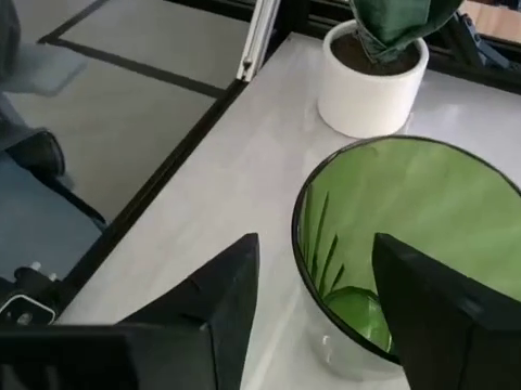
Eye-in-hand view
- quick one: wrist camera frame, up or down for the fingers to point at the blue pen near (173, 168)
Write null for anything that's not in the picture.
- null
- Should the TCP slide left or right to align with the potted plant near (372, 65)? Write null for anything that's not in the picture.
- Right
